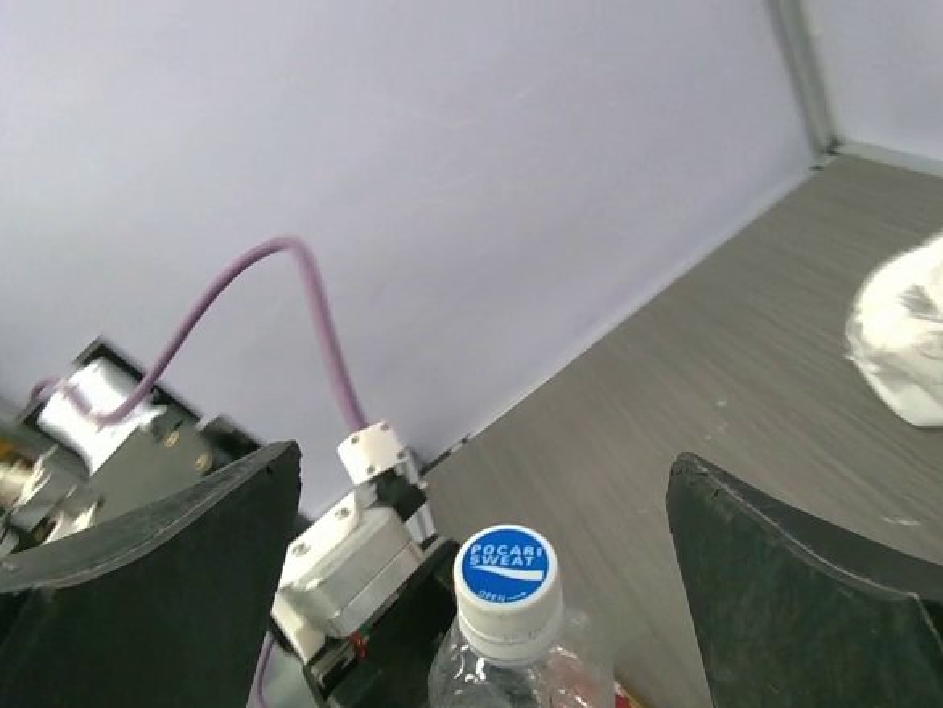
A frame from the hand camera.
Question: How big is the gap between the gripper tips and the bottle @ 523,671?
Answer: roughly 75 mm

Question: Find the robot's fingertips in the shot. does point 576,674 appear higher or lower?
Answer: lower

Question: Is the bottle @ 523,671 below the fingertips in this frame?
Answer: yes

